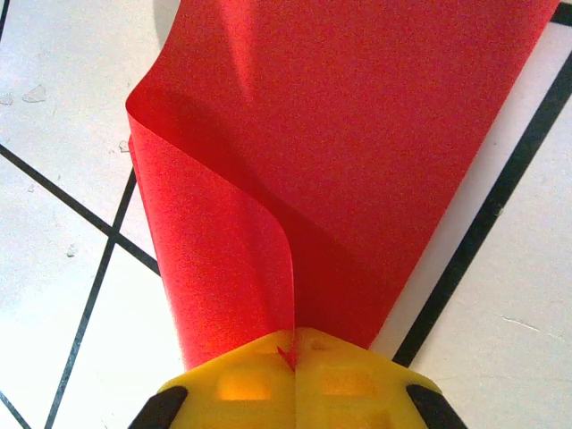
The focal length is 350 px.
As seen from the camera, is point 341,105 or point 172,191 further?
point 172,191

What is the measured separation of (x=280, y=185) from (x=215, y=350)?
0.170ft

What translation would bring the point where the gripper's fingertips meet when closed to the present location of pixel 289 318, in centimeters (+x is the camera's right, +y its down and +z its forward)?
(-0.1, -0.8, 0.0)

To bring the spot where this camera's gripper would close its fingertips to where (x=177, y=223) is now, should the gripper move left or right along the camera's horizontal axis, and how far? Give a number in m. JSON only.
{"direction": "left", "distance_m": 0.035}

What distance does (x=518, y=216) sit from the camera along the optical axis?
2.89 inches

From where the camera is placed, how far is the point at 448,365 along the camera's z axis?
0.080m

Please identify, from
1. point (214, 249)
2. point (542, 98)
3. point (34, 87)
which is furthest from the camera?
point (34, 87)

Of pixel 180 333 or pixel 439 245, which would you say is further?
pixel 180 333

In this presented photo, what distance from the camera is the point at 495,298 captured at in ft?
0.248

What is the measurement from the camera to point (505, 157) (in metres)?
0.074

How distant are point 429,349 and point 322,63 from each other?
0.073 m

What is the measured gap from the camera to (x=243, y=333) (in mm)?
99

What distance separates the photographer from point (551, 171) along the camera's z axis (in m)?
0.071

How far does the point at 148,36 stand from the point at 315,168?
7.6cm

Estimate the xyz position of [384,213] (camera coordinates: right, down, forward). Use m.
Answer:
(0.023, -0.001, 0.083)

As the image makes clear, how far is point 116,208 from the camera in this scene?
0.407 feet

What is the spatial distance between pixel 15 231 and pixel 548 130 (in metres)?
0.189

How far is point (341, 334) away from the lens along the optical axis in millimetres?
88

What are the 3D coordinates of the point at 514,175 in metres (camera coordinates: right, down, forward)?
(0.048, -0.009, 0.073)

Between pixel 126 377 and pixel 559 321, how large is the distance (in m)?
0.129

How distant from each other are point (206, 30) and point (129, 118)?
39 mm

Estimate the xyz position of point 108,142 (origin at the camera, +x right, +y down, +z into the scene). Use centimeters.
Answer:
(-6.3, -2.7, 12.5)

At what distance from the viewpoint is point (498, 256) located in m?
0.075

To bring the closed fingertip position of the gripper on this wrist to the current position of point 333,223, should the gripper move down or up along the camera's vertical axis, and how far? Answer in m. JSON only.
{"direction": "up", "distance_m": 0.033}

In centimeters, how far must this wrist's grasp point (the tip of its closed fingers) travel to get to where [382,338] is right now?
2.3

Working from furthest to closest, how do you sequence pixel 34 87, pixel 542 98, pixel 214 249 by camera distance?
1. pixel 34 87
2. pixel 214 249
3. pixel 542 98

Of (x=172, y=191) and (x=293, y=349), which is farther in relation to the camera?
(x=172, y=191)
